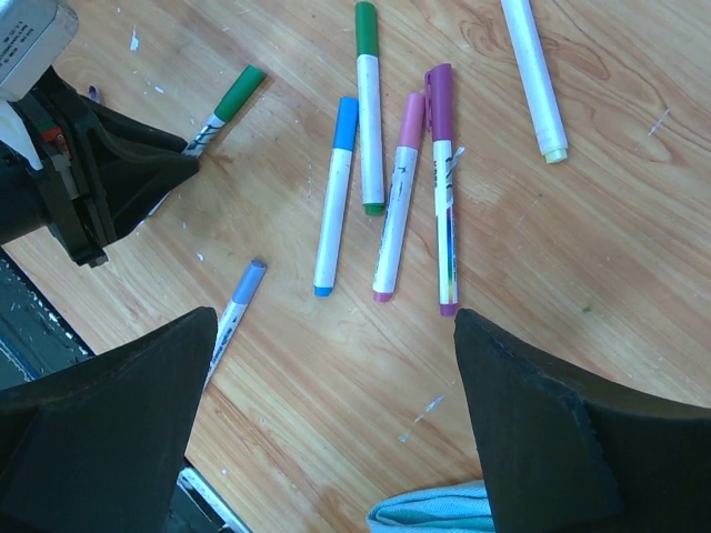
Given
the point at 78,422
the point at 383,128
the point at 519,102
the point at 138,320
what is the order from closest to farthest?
the point at 78,422 → the point at 519,102 → the point at 383,128 → the point at 138,320

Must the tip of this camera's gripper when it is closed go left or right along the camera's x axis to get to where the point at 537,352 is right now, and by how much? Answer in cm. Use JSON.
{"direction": "right", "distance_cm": 5.1}

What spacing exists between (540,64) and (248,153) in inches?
7.27

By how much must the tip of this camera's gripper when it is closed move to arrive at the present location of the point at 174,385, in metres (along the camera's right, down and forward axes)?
(-0.042, 0.014, -0.032)

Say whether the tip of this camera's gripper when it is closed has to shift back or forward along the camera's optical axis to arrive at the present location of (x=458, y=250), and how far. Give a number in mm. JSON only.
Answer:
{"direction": "forward", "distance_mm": 104}

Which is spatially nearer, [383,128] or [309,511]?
[383,128]

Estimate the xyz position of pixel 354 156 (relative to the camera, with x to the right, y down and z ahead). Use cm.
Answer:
(0.2, -6.7, 26.8)

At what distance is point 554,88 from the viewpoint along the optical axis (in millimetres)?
228

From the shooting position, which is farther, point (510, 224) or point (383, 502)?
point (383, 502)

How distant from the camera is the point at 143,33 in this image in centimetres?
31.3

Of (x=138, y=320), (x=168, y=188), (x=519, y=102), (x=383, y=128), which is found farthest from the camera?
(x=138, y=320)

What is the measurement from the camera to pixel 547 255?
0.237m

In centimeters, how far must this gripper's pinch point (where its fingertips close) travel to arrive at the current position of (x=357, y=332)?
13.3

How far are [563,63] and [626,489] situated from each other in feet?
0.742

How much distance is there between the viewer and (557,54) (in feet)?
0.741

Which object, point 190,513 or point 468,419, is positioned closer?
point 468,419

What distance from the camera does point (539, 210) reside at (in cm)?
23.6

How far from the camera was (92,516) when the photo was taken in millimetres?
81

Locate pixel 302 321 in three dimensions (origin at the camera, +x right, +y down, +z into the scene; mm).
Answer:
(-33, 39, 292)

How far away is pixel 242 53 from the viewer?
0.944ft

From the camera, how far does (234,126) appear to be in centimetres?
29.5

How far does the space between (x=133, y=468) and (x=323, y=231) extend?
190 millimetres

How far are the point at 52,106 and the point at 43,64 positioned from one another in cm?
3.3

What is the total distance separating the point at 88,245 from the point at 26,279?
0.205 metres

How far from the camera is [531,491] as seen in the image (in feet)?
0.290

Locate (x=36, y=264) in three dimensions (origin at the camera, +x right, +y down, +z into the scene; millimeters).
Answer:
(-278, 1, 376)

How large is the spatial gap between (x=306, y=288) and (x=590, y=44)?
0.212 metres
